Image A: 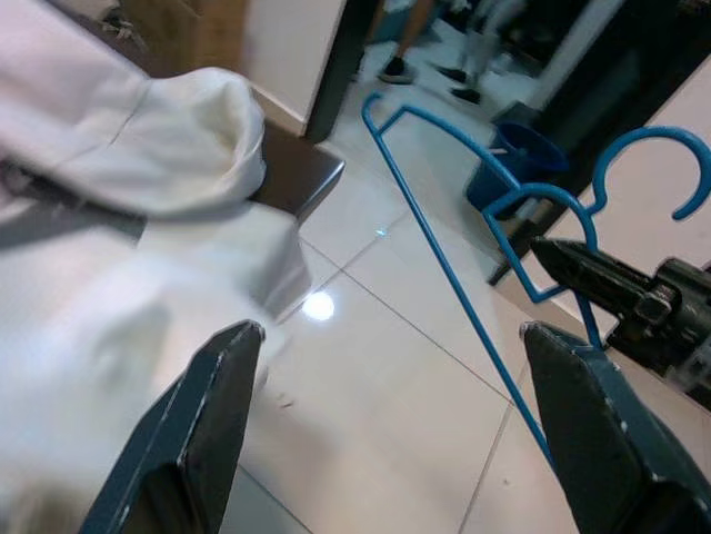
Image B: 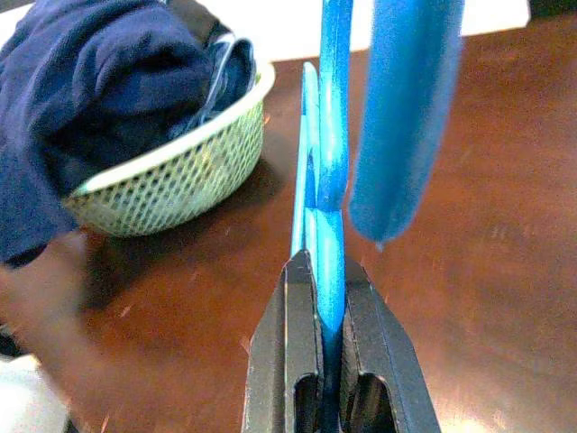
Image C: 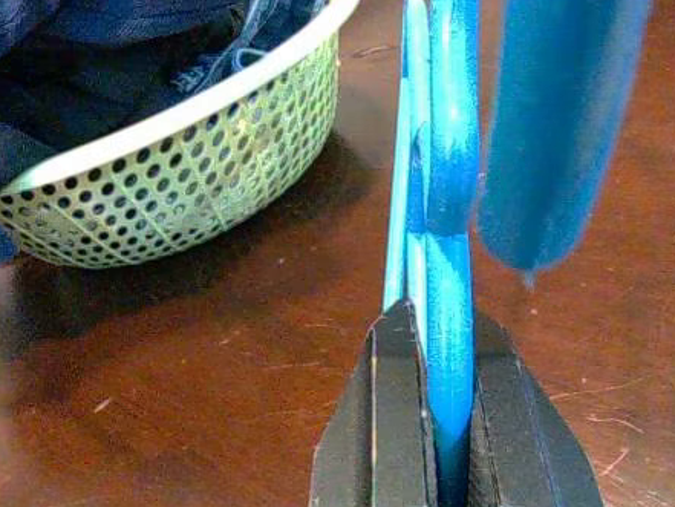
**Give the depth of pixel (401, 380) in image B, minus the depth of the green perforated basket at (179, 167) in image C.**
-187 millimeters

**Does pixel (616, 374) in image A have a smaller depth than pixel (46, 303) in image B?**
yes

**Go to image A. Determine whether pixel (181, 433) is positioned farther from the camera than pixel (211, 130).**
no

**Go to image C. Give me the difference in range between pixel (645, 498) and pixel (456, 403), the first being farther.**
around 87 millimeters

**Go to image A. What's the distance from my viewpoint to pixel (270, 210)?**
around 279 millimeters

